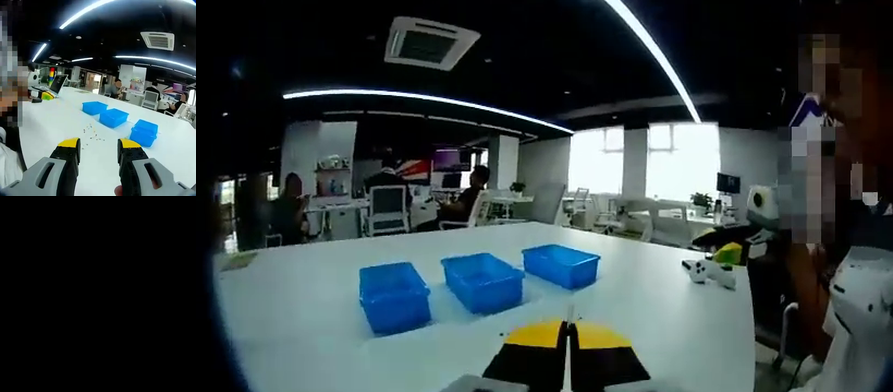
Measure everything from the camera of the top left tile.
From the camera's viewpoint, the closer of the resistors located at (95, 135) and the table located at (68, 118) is the resistors.
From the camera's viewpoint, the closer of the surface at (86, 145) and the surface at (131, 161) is the surface at (131, 161).
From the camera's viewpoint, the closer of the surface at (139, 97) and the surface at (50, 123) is the surface at (50, 123).
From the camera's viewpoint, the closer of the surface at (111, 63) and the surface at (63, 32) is the surface at (63, 32).
